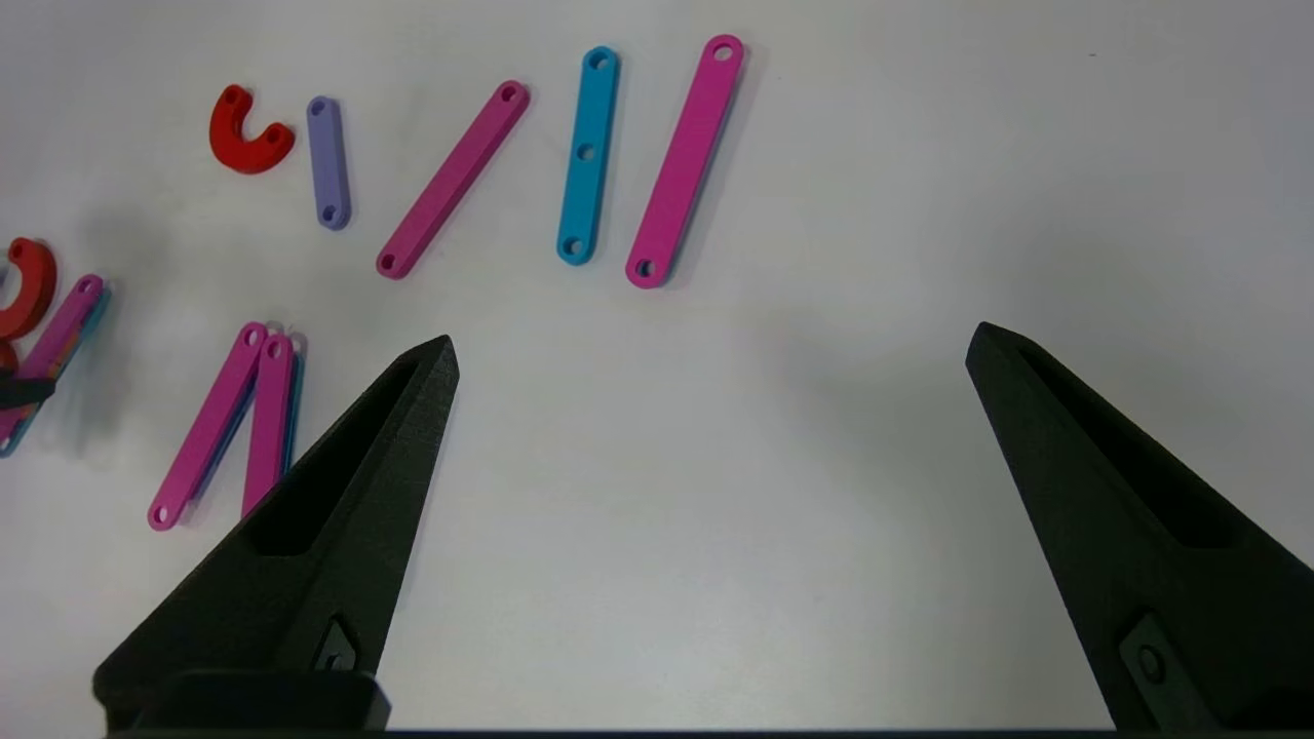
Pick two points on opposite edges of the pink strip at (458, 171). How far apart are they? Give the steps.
Real span ≈ 12.8 cm
Edges: (384, 275), (521, 85)
Span in pixels = √((521 − 384)² + (275 − 85)²) = 234 px
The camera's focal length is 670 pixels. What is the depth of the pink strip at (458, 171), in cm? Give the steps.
Distance = focal length × real span / span in pixels = 670 × 12.8 / 234 = 36.6 cm
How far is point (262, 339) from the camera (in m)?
0.375
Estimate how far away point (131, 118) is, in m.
0.459
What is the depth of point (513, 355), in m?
0.340
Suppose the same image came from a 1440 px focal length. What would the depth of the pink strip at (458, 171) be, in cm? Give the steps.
Distance = focal length × real span / span in pixels = 1440 × 12.8 / 234 = 78.8 cm
